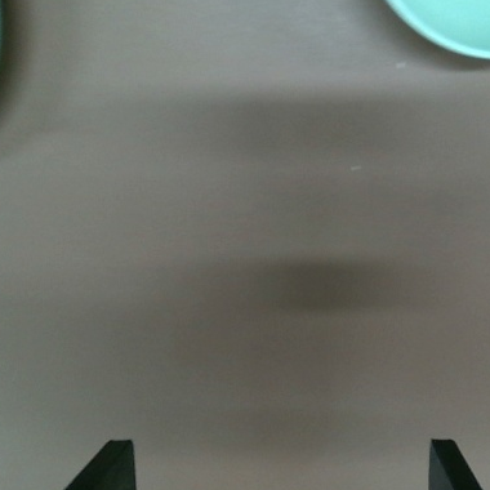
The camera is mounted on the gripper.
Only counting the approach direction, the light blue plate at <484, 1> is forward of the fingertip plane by 95 mm.
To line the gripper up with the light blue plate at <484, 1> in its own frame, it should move 93 mm to the right and 182 mm up.
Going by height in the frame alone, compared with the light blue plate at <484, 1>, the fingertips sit lower.
